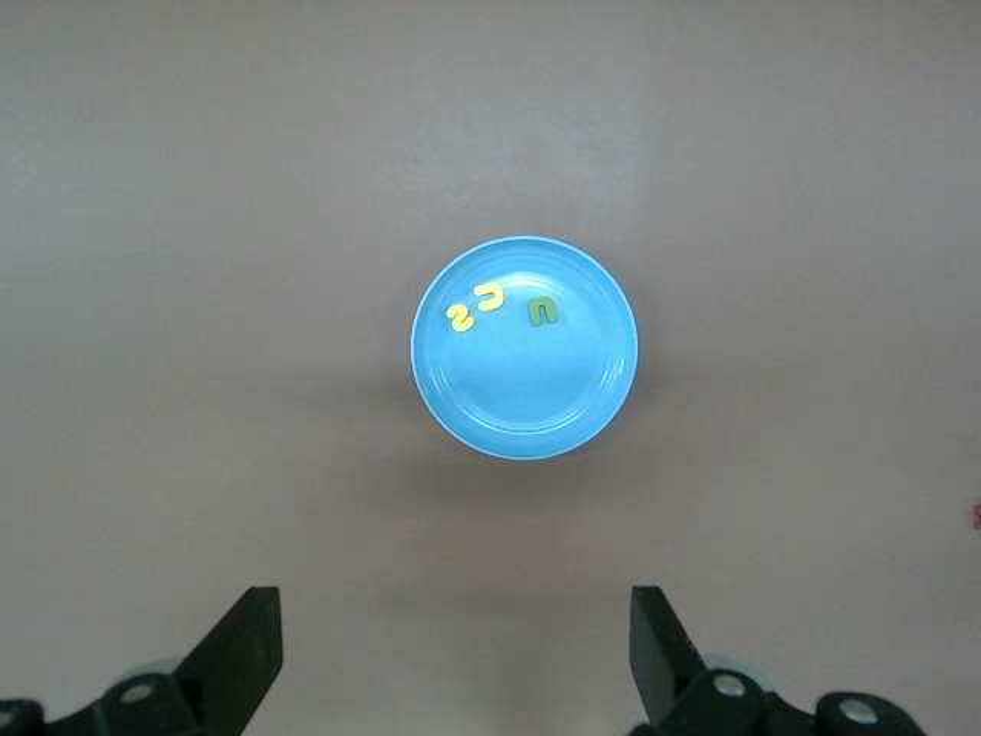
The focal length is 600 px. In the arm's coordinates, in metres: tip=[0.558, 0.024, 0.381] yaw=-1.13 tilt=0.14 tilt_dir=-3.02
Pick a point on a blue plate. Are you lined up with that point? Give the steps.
Blue plate: at (523, 328)
Spot straight below the gripper: (502, 350)
Offset right in the picture ~ 0.020 m
Offset up in the picture ~ 0.019 m
Picture right, in the arm's axes = (cos(yaw), sin(yaw)) = (cos(-1.13), sin(-1.13)) = (0.427, -0.904)
Picture up, in the arm's axes = (-sin(yaw), cos(yaw)) = (0.904, 0.427)
Move = offset right * picture right + offset up * picture up = 0.020 * (0.427, -0.904) + 0.019 * (0.904, 0.427) = (0.026, -0.010) m
Goal = tip + move = (0.558, 0.024) + (0.026, -0.010) = (0.584, 0.014) m
Distance to move = sqrt(0.026**2 + (-0.010)**2) = 0.028 m
Lined up (within 0.02 m)? 0.028 >= 0.02, so no
